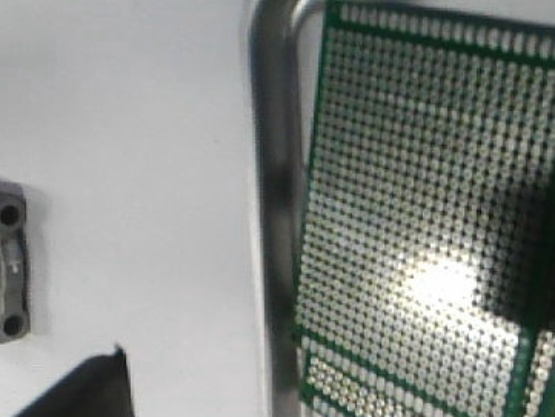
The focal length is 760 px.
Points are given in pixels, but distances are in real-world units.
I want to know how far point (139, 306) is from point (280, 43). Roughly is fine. 4 in.
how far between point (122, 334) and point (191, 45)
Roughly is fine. 4 in.
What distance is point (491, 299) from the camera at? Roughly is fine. 6 in.
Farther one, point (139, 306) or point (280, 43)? Point (139, 306).
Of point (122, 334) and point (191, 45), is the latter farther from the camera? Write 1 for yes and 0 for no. 0
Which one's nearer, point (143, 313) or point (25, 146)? Point (143, 313).
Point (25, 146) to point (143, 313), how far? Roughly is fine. 3 in.
